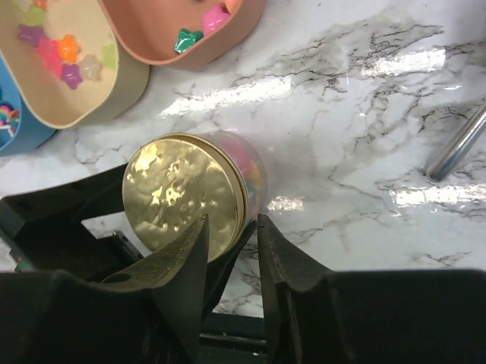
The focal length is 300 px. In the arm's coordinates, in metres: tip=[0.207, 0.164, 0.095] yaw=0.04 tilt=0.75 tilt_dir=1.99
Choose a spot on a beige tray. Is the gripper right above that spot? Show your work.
Beige tray: pixel (59, 106)
Where the gripper would land: (274, 188)
Error right in the picture ≈ -0.184 m
Error up in the picture ≈ 0.068 m
Picture right, in the arm's axes = (cos(yaw), sin(yaw)) = (cos(0.04), sin(0.04)) = (0.999, 0.040)
Picture up, in the arm's axes = (-sin(yaw), cos(yaw)) = (-0.040, 0.999)
Move = error right * picture right + error up * picture up = -0.184 * (0.999, 0.040) + 0.068 * (-0.040, 0.999) = (-0.187, 0.061) m
New position = tip + move = (0.207, 0.164) + (-0.187, 0.061) = (0.020, 0.225) m
Distance to move = sqrt((-0.187)^2 + 0.061^2) = 0.197 m
Lined up (within 0.02 m)? 0.197 >= 0.02, so no
